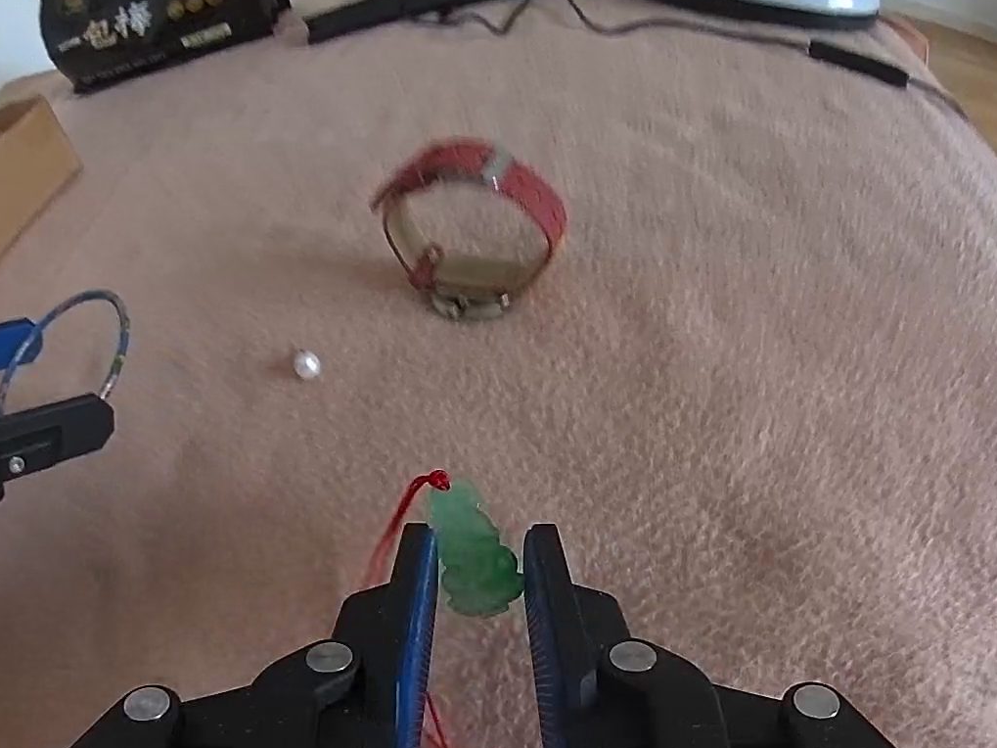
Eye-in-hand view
How is the red-strapped watch positioned relative to the camera? Give its x, y, z in inches, where the axes are x right, y down, z forward.
(-0.2, -1.3, 7.9)
